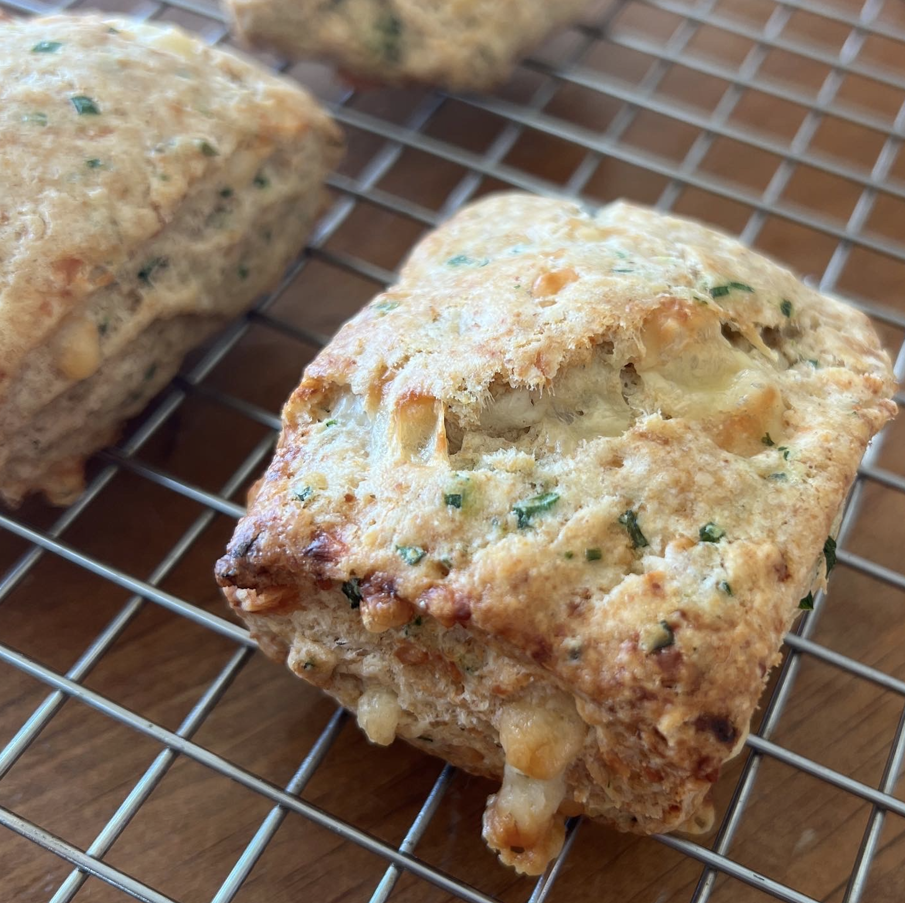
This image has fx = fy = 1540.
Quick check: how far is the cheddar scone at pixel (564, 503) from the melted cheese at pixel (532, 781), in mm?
33 mm
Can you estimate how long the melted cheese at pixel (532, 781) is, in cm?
2.0 cm
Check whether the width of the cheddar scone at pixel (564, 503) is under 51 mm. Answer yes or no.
No
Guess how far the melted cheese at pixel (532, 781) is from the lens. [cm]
18.4 cm
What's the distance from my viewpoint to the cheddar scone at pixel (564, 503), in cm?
18.2 cm
